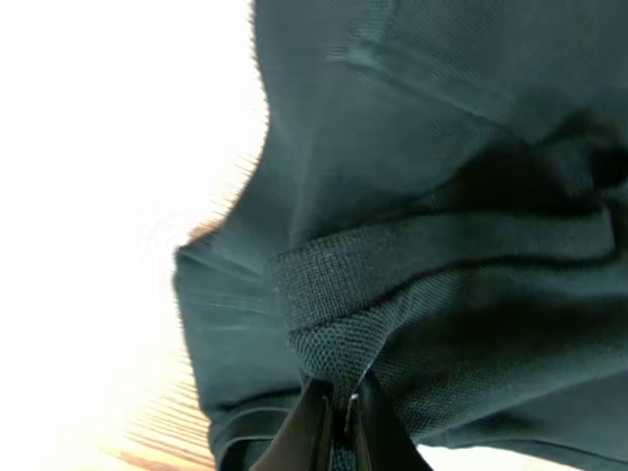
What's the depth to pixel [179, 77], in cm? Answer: Around 16.4 cm.
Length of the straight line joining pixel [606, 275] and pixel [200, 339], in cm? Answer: 20.4 cm
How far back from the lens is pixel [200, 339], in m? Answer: It's roughly 0.231 m from the lens.
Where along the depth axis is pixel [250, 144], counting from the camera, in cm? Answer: Its depth is about 17.8 cm.
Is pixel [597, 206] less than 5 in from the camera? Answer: no
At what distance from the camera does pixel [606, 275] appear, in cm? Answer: Maybe 18.6 cm.
